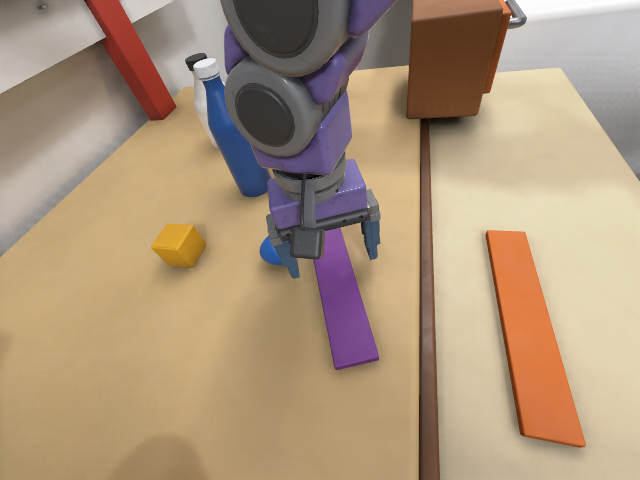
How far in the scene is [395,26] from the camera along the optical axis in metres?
1.973

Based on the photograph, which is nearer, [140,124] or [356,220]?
[356,220]

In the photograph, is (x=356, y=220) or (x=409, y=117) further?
(x=409, y=117)

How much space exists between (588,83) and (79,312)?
1.302 metres

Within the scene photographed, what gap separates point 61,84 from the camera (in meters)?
0.680

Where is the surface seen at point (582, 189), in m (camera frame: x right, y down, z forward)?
(0.418, -0.080, 0.470)

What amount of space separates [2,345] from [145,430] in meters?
0.296

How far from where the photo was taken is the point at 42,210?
658mm

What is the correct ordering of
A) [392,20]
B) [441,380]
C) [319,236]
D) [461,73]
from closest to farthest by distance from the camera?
1. [319,236]
2. [441,380]
3. [461,73]
4. [392,20]

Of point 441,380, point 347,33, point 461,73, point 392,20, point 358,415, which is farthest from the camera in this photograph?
point 392,20

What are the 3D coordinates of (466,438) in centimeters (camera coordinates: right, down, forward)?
(14.6, 19.7, 29.3)

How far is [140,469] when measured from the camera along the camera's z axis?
0.976ft

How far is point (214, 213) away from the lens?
539mm

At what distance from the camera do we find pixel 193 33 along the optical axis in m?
1.082

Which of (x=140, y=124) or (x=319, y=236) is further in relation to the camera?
(x=140, y=124)

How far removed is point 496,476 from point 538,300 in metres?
0.196

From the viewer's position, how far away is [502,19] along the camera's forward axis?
480 mm

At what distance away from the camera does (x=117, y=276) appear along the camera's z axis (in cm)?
47.8

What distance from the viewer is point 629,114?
0.866 meters

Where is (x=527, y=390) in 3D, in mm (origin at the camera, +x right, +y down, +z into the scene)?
(211, 153, 300)

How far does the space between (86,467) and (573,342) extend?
1.780 ft

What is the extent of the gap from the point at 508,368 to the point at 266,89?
0.367 meters

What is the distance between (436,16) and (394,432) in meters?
0.605
